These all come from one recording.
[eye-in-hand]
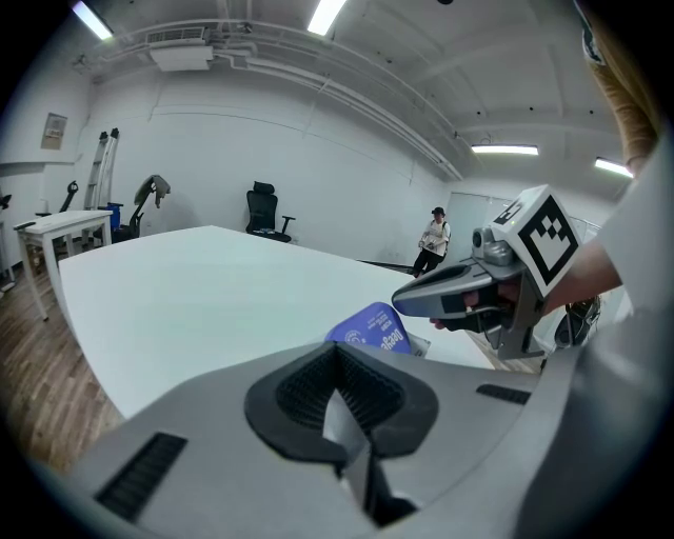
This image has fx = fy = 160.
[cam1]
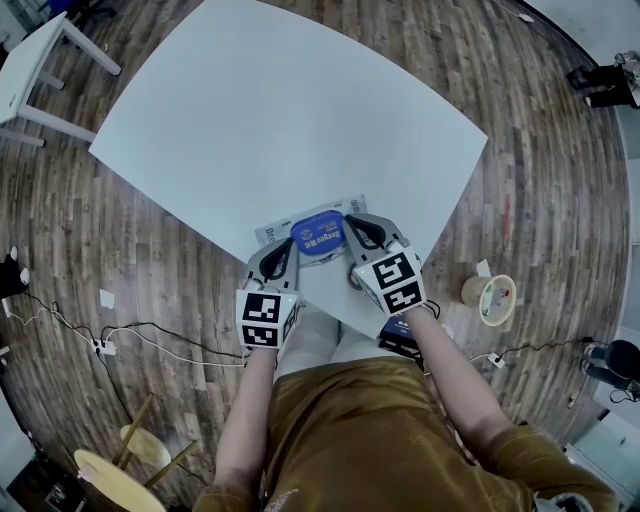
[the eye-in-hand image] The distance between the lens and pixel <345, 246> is 322 cm.
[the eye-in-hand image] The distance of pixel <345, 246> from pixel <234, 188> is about 226 cm.
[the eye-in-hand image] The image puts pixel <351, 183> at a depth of 276 cm.
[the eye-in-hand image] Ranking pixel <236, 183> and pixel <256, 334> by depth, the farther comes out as pixel <236, 183>.
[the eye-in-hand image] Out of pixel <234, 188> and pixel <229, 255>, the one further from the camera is pixel <234, 188>.
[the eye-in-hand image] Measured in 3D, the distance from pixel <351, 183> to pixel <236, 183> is 197 cm.
